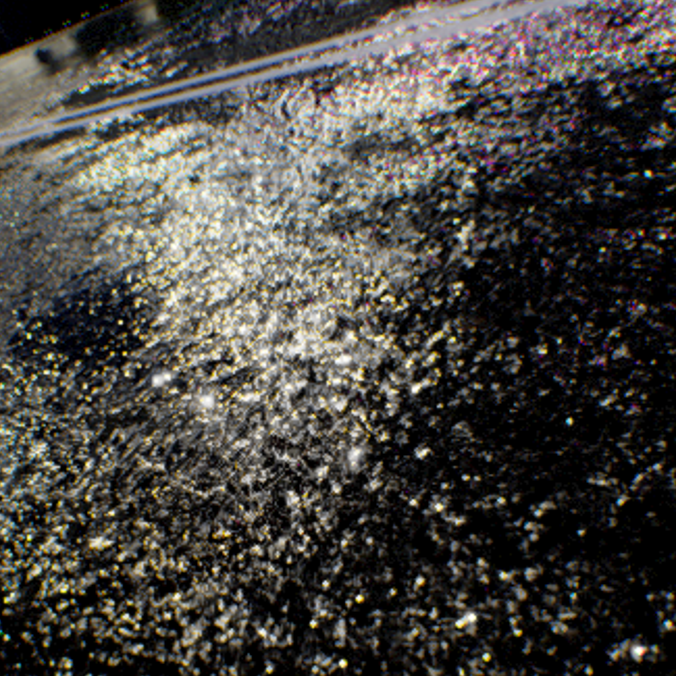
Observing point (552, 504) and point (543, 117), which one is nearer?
point (552, 504)

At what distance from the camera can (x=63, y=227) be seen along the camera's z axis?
2415mm

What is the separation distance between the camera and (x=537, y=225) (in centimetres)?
127

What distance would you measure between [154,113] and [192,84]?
37 centimetres

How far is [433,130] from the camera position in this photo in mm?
1866

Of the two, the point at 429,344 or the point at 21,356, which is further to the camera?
the point at 21,356

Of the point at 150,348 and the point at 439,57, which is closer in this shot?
the point at 150,348

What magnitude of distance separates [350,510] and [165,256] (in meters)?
1.17

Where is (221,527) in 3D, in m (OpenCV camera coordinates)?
(-0.16, 0.26, 0.87)

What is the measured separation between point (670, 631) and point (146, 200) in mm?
2090

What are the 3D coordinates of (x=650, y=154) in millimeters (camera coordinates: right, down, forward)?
(561, -317, 1346)

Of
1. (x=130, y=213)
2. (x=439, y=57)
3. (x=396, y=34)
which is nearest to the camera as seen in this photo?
(x=130, y=213)

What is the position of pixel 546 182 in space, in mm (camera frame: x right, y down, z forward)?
(395, -287, 1400)

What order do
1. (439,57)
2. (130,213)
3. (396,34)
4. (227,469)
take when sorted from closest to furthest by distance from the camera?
(227,469)
(130,213)
(439,57)
(396,34)

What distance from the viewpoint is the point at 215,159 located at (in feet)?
7.91

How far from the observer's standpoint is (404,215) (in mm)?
1500

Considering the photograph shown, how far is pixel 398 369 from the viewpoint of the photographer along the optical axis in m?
1.04

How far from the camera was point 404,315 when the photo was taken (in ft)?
3.84

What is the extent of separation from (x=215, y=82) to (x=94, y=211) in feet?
4.62

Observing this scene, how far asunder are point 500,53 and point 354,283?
4.00 feet

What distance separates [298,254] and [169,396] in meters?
0.48

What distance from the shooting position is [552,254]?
1.17 metres

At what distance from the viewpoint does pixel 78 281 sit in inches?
74.6
